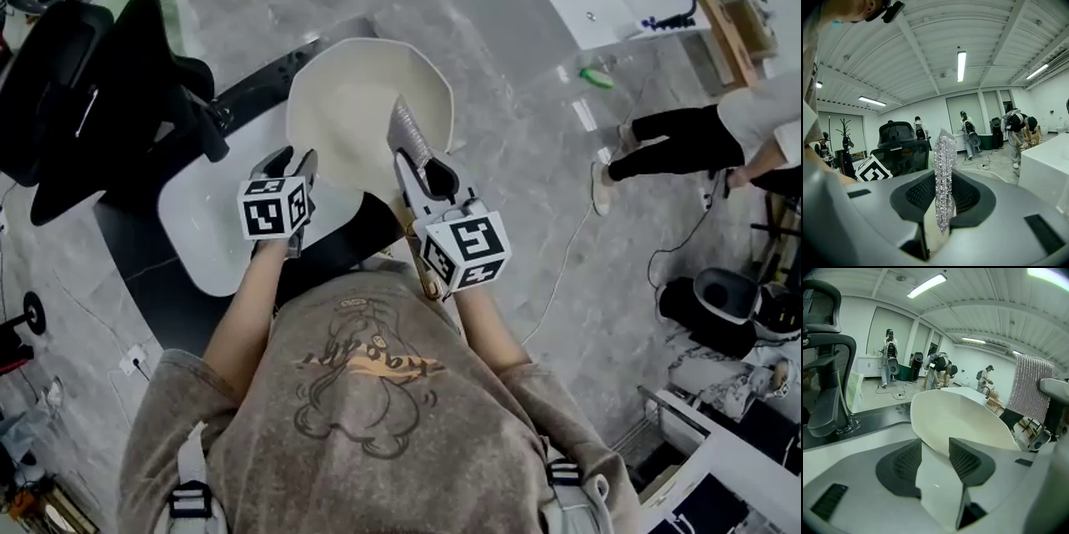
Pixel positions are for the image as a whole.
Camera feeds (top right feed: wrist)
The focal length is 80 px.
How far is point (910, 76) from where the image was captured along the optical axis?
205.6 centimetres

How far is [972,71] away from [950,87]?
1.180 meters

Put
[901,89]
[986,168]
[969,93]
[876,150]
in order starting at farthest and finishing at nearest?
[969,93] → [901,89] → [986,168] → [876,150]

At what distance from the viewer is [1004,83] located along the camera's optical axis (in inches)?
97.11

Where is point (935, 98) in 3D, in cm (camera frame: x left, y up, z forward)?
(3.5, 158.6, 348.7)

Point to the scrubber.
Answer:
[945, 167]

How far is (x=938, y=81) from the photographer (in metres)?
2.578

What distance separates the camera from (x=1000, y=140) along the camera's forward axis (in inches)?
88.34

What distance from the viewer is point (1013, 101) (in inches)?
101.27

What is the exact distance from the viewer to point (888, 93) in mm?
2696

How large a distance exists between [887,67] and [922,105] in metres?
2.260

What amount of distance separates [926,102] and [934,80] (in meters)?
1.390

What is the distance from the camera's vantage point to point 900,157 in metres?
0.635

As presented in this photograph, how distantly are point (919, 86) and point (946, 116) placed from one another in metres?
1.688

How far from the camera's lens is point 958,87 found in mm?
3027

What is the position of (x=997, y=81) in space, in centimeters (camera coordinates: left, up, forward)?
(-277.8, 240.0, 251.1)

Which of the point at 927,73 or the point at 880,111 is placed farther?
the point at 880,111

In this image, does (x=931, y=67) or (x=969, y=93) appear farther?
(x=969, y=93)
